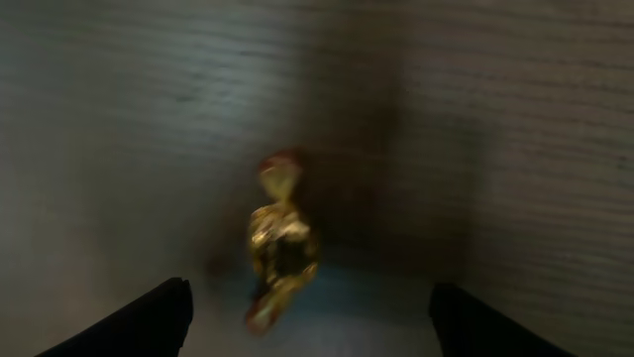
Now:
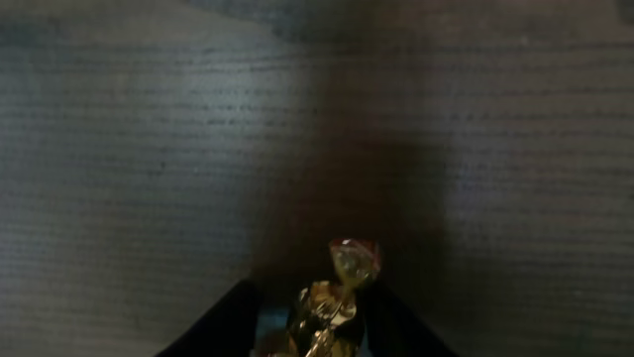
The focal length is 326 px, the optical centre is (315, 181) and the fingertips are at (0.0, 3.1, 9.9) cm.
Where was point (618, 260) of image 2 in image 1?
[602, 225]
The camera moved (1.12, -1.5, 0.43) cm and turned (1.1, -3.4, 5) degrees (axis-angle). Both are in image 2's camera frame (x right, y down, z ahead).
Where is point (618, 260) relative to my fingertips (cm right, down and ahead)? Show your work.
Match in image 1: (602, 225)
Lens distortion: small
Corrected for the turn = (602, 225) rotated by (-1.1, 3.4, -5) degrees = (642, 207)
Disparity in y = 207 - 260 = -53 px
Pixels from centre = 207 - 181 = 26 px
Depth = (focal length × move down - pixels from centre × move ahead) / disparity = (326 × (-1.5) - 26 × 0.43) / (-53) = (-489 - 11.18) / (-53) = -500.18 / (-53) = 9.4 cm
Right of the camera = (x - centre x) × depth / focal length = (618 - 315) × 9.4 / 326 = 8.7 cm
Down from the camera = (y - centre y) × depth / focal length = (260 - 181) × 9.4 / 326 = 2.3 cm
From the fingertips = (right, down, depth) - fingertips = (8.7, 2.3, 9.4) - (0.0, 3.1, 9.9) = (8.7, -0.8, -0.5) cm
Between the fingers? no
